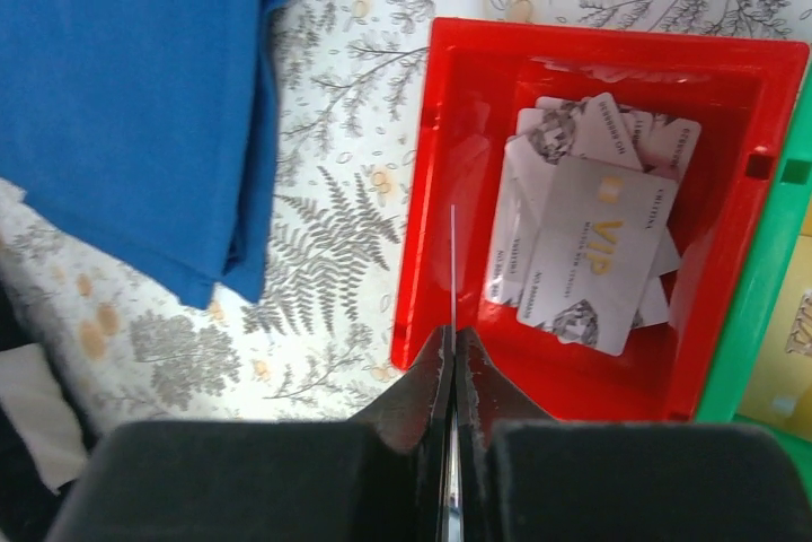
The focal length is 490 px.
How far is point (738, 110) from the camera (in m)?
0.20
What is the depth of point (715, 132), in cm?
20.8
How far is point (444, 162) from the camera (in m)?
0.19
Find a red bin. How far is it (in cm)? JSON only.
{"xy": [721, 81], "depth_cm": 15.4}
